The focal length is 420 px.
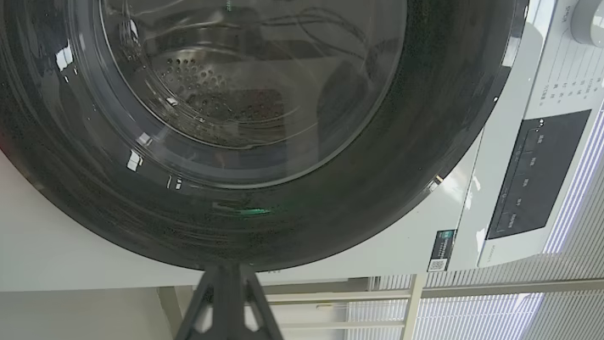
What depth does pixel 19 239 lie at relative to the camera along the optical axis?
0.46 metres

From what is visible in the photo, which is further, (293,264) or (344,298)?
(344,298)

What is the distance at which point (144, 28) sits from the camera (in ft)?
1.36

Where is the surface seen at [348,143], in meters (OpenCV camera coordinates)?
(0.045, -0.024, 0.433)

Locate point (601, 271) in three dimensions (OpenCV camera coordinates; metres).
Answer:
(1.330, 0.461, 1.961)

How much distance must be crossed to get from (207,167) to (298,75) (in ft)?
0.45

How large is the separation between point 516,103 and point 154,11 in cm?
36.4

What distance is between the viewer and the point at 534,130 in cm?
47.7

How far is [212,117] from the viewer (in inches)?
17.83

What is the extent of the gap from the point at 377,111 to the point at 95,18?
0.28 m

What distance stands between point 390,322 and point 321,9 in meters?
1.65

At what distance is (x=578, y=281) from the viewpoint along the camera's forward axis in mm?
1974

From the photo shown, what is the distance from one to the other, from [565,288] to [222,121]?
2.09m

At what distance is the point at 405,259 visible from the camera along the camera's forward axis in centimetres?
52.7

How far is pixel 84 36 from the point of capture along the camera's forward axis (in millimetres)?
394

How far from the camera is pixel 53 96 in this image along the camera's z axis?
0.37 meters

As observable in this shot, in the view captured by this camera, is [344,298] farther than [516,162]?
Yes

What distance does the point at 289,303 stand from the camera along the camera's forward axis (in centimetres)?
190.8

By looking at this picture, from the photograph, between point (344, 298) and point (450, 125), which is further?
point (344, 298)

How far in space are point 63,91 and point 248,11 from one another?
7.51 inches

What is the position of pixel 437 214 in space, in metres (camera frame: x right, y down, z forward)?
(0.155, 0.054, 0.500)
